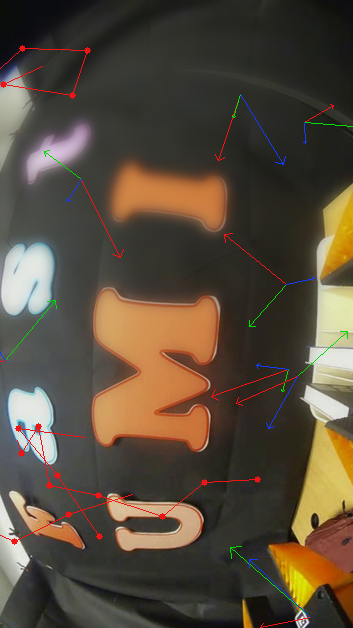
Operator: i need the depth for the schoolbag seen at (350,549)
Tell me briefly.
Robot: Maybe 8.7 inches.
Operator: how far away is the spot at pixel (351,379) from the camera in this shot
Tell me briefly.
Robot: I'd estimate 15.8 inches.
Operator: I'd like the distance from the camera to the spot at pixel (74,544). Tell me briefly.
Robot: The spot at pixel (74,544) sits about 20.9 inches away.
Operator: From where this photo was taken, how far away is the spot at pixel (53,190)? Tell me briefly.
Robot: Approximately 22.7 inches.
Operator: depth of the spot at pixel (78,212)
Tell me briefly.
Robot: The spot at pixel (78,212) sits about 22.4 inches away.
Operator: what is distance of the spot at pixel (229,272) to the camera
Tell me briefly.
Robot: About 22.5 inches.
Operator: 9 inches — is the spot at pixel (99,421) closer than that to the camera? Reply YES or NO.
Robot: NO.
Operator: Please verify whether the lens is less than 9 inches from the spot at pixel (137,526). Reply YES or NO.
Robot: NO.
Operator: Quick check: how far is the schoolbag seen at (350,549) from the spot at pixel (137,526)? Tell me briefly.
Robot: Best guess: 24.6 inches.
